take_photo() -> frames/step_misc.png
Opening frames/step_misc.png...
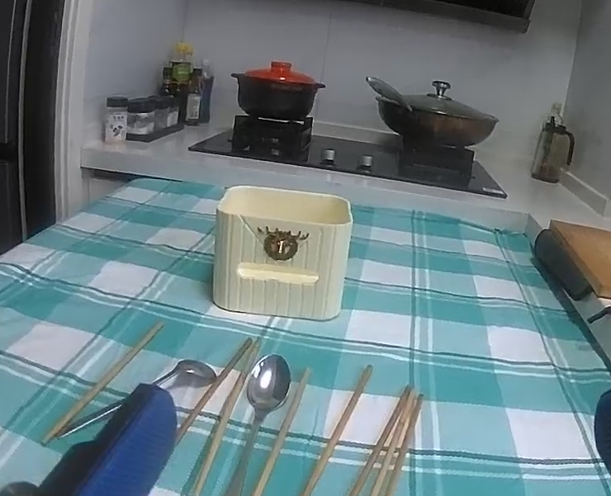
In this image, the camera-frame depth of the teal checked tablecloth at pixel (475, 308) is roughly 67.3 cm.
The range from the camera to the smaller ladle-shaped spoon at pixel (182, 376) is 48.0 cm.
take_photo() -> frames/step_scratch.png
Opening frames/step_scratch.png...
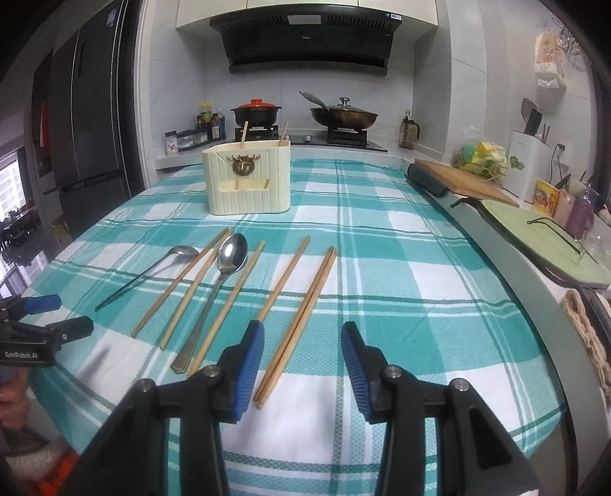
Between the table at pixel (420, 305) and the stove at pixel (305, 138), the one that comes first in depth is the table.
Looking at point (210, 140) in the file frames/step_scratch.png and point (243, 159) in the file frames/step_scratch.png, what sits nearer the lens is point (243, 159) in the file frames/step_scratch.png.
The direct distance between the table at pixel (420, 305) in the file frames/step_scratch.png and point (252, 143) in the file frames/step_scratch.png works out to 44.5 cm.
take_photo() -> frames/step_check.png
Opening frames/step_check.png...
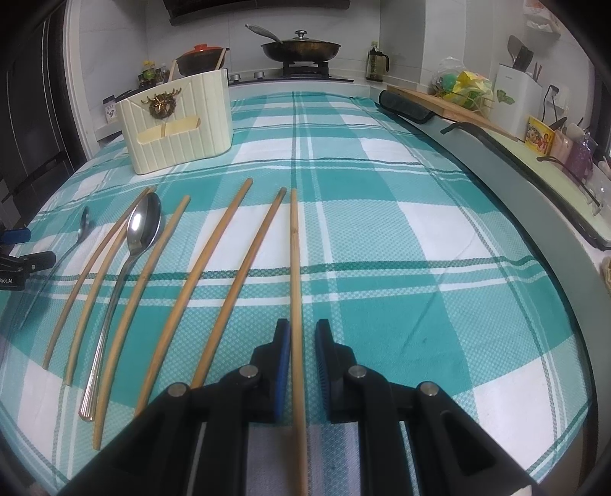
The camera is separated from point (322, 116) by 41.6 cm.
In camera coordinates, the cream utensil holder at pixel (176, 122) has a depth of 23.2 cm.
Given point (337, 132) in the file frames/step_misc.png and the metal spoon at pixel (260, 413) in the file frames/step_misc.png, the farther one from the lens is point (337, 132) in the file frames/step_misc.png.
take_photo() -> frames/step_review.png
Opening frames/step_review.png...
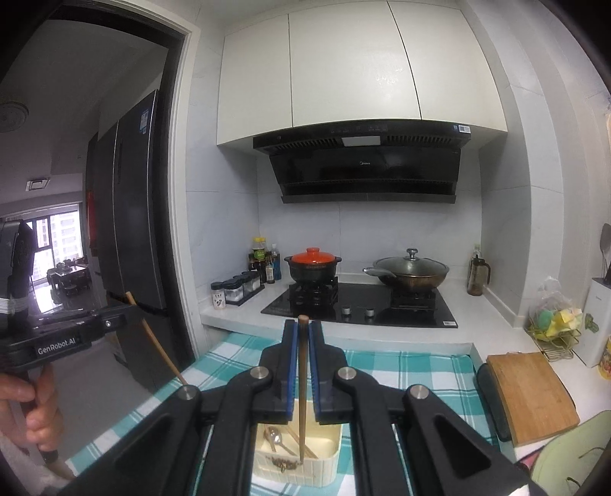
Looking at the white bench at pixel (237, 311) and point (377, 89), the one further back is the white bench at pixel (237, 311).
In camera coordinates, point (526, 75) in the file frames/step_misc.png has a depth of 139.8 cm.
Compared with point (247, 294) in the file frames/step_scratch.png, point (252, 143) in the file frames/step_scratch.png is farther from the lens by 20.3 cm.
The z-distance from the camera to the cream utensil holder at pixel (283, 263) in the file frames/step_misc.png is 58.8 cm.
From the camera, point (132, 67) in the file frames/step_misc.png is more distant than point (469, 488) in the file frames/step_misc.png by 89.0 cm.
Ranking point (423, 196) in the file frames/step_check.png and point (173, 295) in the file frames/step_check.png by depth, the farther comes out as point (423, 196) in the file frames/step_check.png.
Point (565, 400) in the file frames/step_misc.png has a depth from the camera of 47.9 cm.
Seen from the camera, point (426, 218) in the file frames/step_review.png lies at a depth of 104.6 cm.
